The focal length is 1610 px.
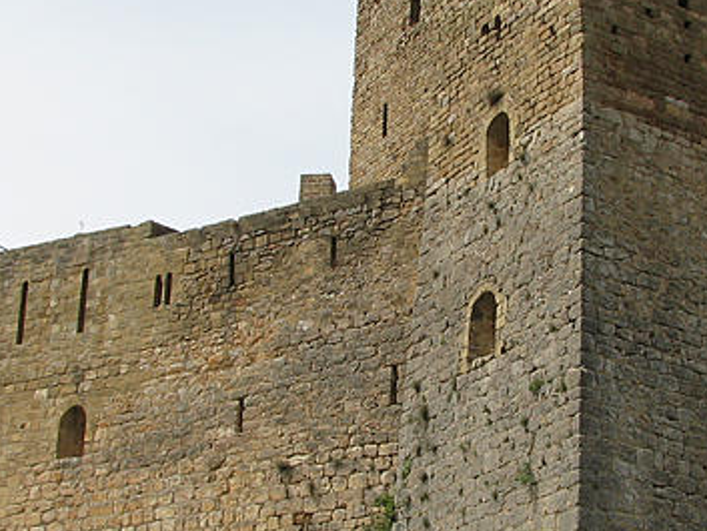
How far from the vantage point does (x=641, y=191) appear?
16449mm

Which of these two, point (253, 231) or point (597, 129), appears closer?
point (597, 129)

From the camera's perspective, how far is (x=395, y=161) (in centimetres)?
2233

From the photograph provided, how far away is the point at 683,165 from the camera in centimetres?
1691

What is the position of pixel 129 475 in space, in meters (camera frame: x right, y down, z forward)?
(-2.80, 2.63, 20.20)

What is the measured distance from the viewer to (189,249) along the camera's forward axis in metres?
21.3

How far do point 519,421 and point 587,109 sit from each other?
3354 millimetres

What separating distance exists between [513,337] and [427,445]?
1618mm

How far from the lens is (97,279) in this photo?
21.9 m

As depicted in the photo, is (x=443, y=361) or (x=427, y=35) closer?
(x=443, y=361)

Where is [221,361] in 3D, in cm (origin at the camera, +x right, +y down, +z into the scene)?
(-165, 120, 2019)

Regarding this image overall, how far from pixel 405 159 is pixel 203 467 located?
5066 mm

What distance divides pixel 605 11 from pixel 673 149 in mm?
1656

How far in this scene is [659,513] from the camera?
582 inches

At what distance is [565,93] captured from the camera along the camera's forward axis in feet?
55.2

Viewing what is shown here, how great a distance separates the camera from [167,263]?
70.1 ft

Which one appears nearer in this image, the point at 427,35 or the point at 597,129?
the point at 597,129

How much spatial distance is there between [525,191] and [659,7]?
265cm

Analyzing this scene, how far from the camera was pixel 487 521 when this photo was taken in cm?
1546

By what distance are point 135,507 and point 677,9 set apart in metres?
8.83

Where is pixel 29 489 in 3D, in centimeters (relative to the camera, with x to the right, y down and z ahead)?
(-421, 291, 2101)
